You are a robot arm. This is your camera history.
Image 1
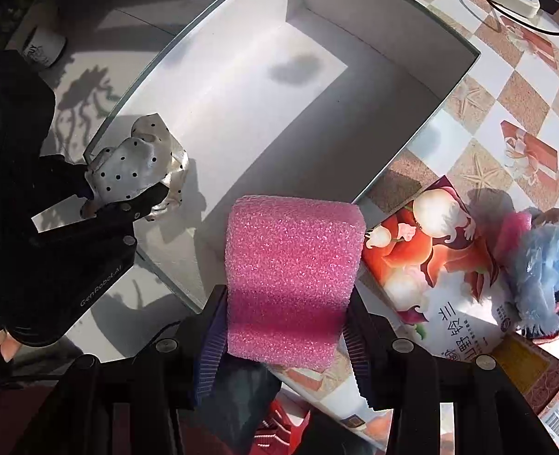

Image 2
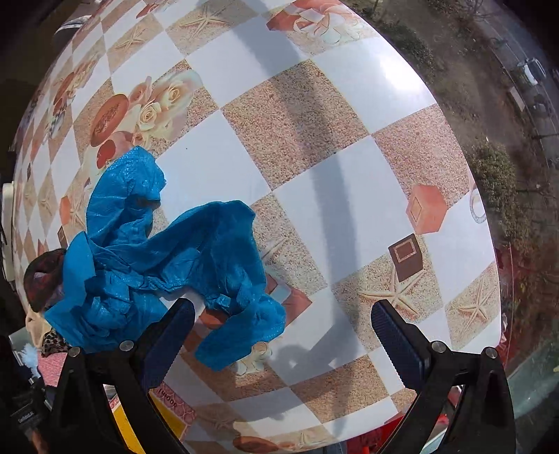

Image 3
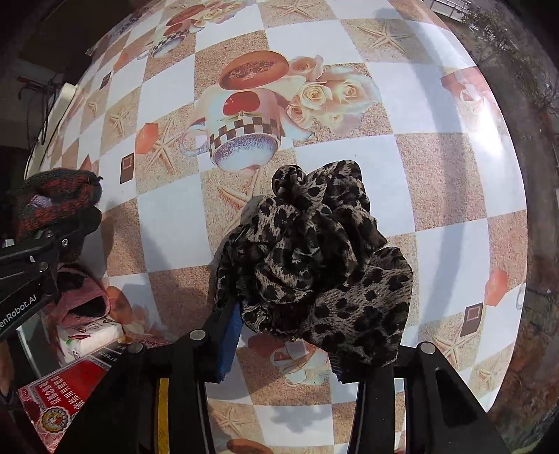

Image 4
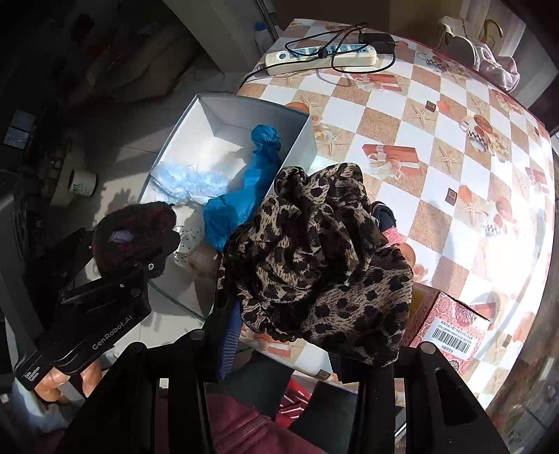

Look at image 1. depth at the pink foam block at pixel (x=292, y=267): 98 millimeters
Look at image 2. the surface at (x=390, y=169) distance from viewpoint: 109 millimeters
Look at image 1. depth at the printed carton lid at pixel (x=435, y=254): 187 millimeters
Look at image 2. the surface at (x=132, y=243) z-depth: 113 millimeters
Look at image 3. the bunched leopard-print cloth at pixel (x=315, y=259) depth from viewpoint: 80 millimeters
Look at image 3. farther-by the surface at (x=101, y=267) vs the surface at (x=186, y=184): 25 millimeters
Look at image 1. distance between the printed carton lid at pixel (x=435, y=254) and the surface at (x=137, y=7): 1667 millimeters
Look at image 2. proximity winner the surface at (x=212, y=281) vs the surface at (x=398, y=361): The surface at (x=398, y=361)
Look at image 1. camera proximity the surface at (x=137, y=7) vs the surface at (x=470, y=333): The surface at (x=470, y=333)
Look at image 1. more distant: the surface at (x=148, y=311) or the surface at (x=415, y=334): The surface at (x=148, y=311)
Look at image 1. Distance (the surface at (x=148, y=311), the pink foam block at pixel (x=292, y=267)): 1056 millimeters
